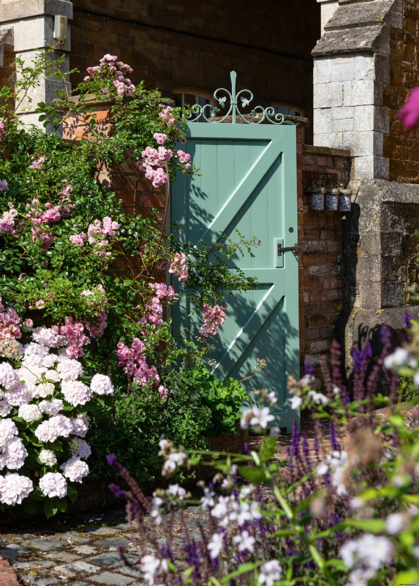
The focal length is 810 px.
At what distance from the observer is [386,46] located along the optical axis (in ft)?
26.5

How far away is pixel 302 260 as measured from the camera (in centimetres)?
753

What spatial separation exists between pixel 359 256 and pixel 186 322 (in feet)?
8.55

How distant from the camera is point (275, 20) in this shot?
1241 centimetres

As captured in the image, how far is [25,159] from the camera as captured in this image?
5301mm

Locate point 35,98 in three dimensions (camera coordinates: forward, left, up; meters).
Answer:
(7.84, 1.68, 1.88)

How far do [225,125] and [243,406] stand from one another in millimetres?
2197

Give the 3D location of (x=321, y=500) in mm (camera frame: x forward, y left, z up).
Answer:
(1507, -208, -386)

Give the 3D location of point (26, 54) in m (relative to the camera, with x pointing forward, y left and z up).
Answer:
(8.17, 1.84, 2.40)

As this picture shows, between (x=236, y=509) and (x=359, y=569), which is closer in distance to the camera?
(x=359, y=569)

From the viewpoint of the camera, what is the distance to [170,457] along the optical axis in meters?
2.29

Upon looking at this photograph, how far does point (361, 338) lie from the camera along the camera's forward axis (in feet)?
25.6

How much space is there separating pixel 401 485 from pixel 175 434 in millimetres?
3351

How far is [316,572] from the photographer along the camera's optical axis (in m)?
2.22

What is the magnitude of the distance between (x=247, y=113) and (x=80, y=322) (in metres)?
8.52

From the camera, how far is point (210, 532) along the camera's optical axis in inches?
95.3

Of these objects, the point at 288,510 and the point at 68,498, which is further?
the point at 68,498

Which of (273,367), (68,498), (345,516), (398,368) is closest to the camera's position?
(398,368)

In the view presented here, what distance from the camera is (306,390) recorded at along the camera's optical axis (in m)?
2.28

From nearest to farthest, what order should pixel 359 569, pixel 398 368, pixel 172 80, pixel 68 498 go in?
pixel 359 569
pixel 398 368
pixel 68 498
pixel 172 80

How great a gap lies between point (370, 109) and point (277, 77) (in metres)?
4.81

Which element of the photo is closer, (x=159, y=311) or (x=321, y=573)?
(x=321, y=573)

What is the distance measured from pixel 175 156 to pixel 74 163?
81 centimetres
